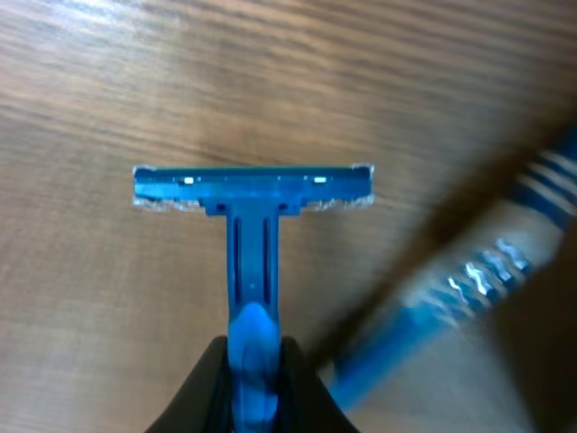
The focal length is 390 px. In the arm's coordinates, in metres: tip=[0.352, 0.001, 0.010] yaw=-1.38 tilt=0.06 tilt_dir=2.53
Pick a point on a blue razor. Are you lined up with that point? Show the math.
Blue razor: at (253, 193)
Going straight down, the gripper lands at: (254, 355)
Gap right in the picture ~ 0.000 m
Gap up in the picture ~ 0.045 m
Picture right, in the arm's axes = (cos(yaw), sin(yaw)) = (cos(-1.38), sin(-1.38)) = (0.190, -0.982)
Picture up, in the arm's axes = (-sin(yaw), cos(yaw)) = (0.982, 0.190)
Move = gap right * picture right + gap up * picture up = 0.000 * (0.190, -0.982) + 0.045 * (0.982, 0.190) = (0.044, 0.009) m
Goal = tip + move = (0.352, 0.001) + (0.044, 0.009) = (0.396, 0.010) m
Distance to move = sqrt(0.044**2 + 0.009**2) = 0.045 m
Lined up (within 0.02 m)? 0.045 >= 0.02, so no
